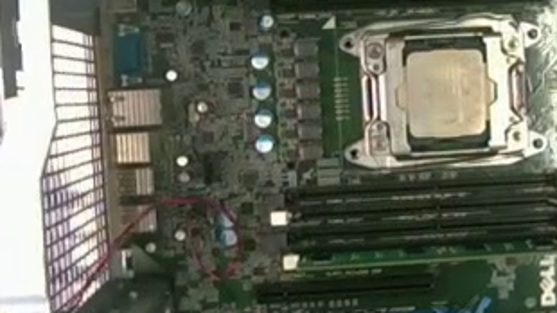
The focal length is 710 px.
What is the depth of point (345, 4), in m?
0.356
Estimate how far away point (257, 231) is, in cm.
35.8
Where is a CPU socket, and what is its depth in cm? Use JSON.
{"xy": [442, 81], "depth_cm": 35.3}
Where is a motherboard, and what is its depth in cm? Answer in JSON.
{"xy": [371, 116], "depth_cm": 35.5}
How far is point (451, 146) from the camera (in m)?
0.357
